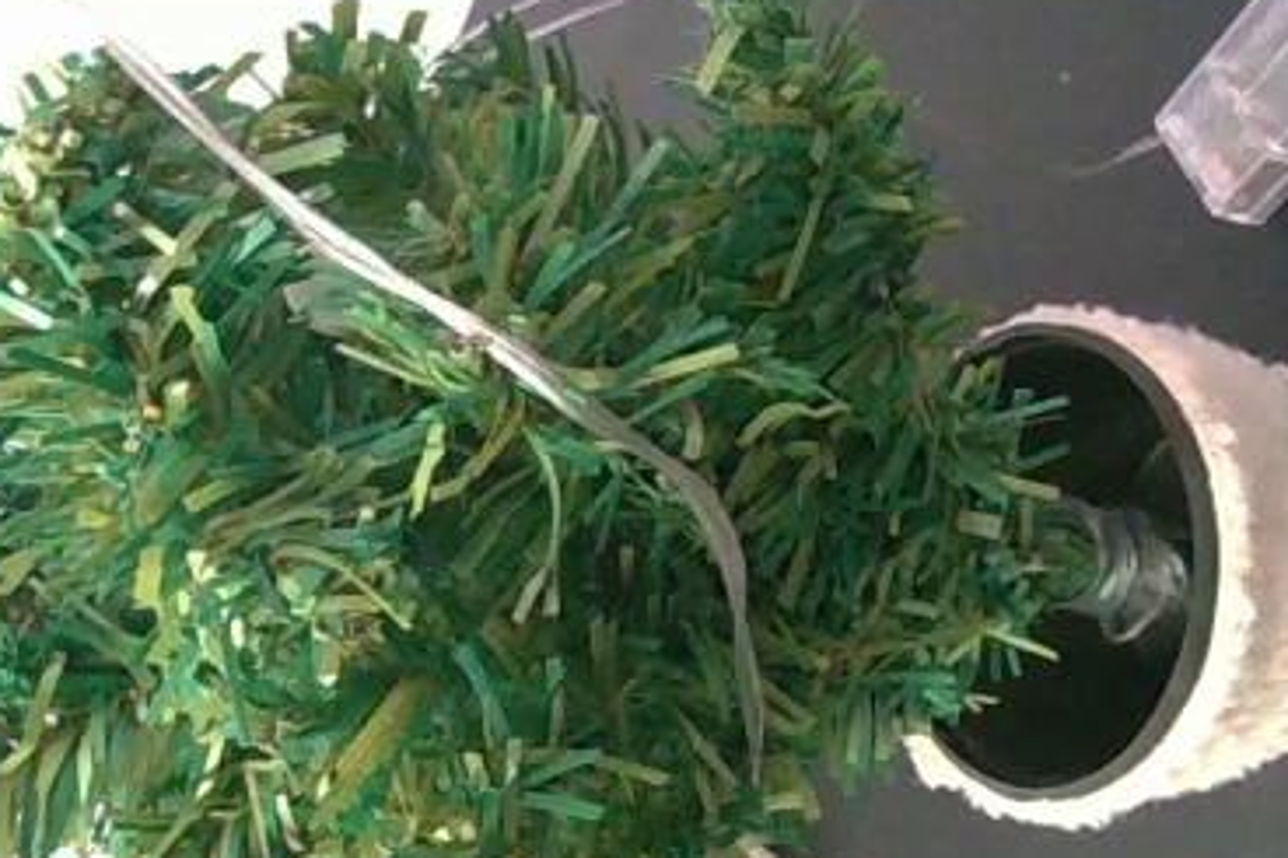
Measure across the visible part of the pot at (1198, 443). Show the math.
True size ≈ 8.9 cm
Edge pixels: (1130, 808), (1214, 339)
Size in pixels = sqrt((1214 - 1130)^2 + (808 - 339)^2) = 476 px
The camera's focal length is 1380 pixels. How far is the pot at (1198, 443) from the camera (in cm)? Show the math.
Depth = focal length * true size / size in pixels = 1380 * 8.9 / 476 = 25.8 cm
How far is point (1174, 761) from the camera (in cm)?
25.0
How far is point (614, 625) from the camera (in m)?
0.166
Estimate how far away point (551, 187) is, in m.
0.156
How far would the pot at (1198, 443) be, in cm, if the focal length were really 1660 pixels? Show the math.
Depth = focal length * true size / size in pixels = 1660 * 8.9 / 476 = 31.0 cm
